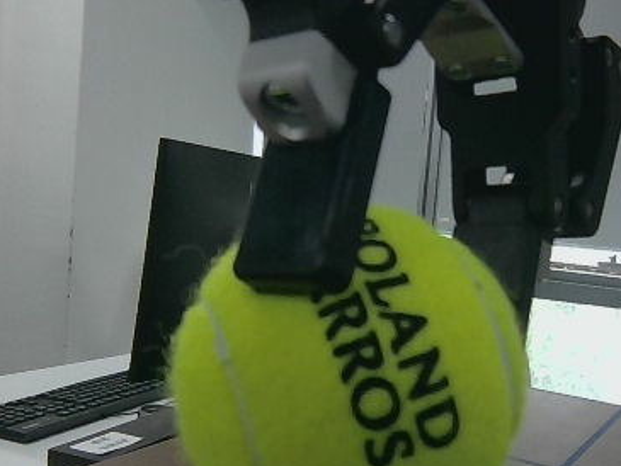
Estimate how far from the lens the spot at [262, 4] is. Measure in cm. Leave out the unit.
17.0
Estimate how far from the lens the spot at [523, 318] is. Measure in cm. Leave out the unit.
23.7
Estimate how far from the lens the spot at [252, 398] is. Measure in cm. Leave out the unit.
17.5
Estimate how far from the lens the spot at [569, 43] is. Measure in cm. Leave out the unit.
23.3
Estimate how far from the lens the spot at [264, 19] is. Measure in cm. Leave out the unit.
16.9
